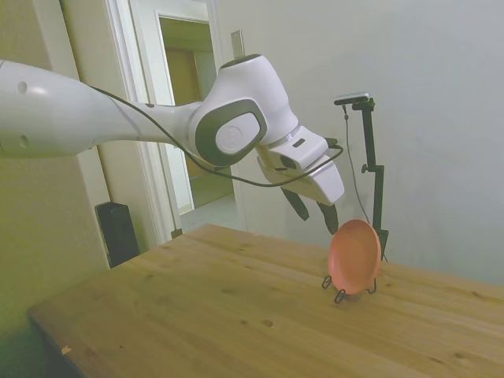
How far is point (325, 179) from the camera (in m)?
0.473
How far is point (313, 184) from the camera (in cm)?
49.6
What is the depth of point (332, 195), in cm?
48.4
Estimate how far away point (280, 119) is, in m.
0.477
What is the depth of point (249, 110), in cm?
43.4
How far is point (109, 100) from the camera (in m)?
0.439
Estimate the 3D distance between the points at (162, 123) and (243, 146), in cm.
15.8
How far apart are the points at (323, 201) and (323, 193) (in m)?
0.048
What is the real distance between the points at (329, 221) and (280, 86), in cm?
25.5
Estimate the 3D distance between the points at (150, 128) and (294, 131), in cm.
23.3
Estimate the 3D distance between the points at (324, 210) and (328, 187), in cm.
7.6
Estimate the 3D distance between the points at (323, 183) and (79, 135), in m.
0.339
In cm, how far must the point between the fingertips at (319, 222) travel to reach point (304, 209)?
4.4
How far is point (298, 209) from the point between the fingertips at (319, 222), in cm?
4.9
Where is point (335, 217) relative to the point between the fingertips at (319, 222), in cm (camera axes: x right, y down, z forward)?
1.9, -1.5, -5.4
